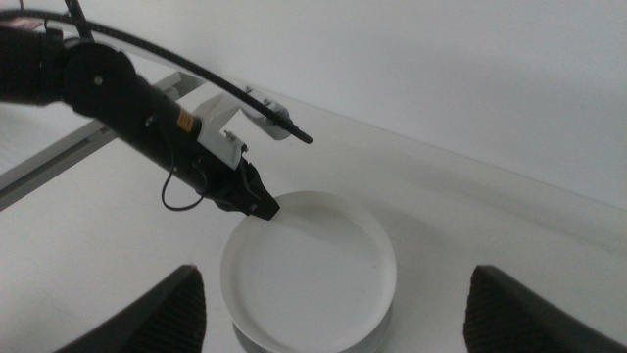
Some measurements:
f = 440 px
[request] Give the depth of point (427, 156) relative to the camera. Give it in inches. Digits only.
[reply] 27.6
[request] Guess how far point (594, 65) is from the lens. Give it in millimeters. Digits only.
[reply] 510
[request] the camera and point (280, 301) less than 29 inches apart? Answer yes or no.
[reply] yes
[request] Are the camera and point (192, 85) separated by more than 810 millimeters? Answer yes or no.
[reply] yes
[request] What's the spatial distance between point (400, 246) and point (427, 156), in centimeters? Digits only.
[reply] 19.1
